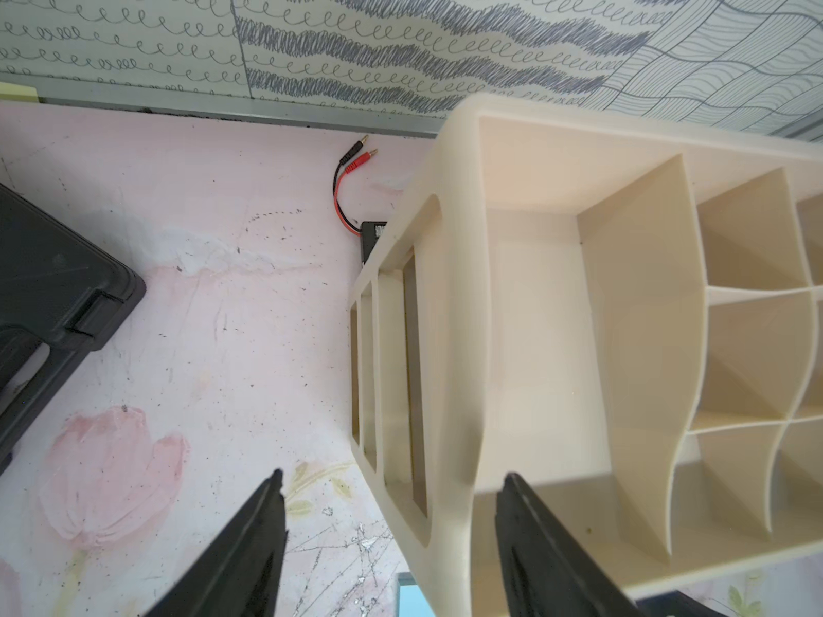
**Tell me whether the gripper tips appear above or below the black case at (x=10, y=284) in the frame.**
below

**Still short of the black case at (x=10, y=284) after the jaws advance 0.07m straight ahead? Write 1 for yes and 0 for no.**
1

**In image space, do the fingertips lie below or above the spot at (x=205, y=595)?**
above

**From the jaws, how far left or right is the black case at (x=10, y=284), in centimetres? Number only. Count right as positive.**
-28.0

